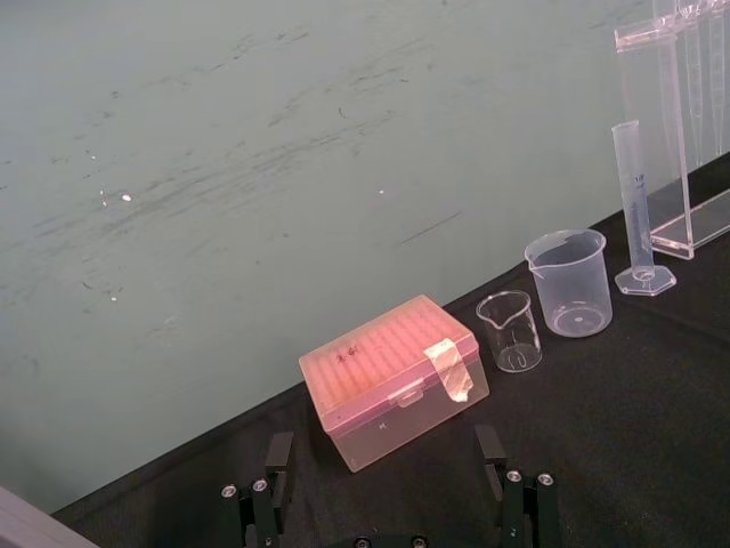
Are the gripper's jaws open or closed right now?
Open
Camera-to-spot at pixel x=309, y=71 range in centimeters? Number only.
58.6
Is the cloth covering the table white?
No, it's black
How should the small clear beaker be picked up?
Gently, by its sides
depth from camera for the tall rack at x=673, y=136
Measure in centimeters. Number only.
32.3
How far is the tall rack at x=673, y=136 away from the spot at pixel x=137, y=27 in centimeters? Number only.
56.1
